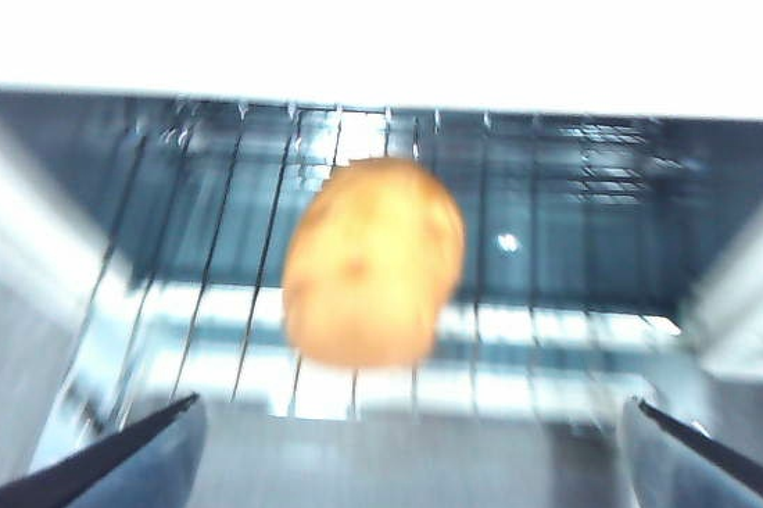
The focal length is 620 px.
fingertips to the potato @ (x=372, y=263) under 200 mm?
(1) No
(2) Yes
(2)
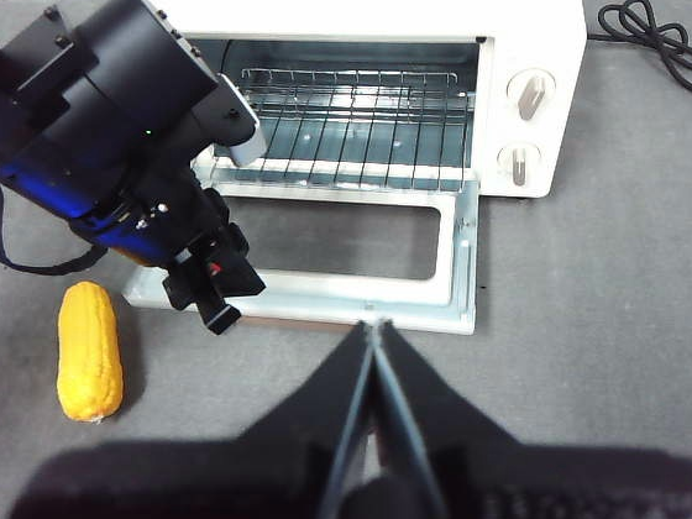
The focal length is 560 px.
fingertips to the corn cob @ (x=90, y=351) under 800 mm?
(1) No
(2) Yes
(2)
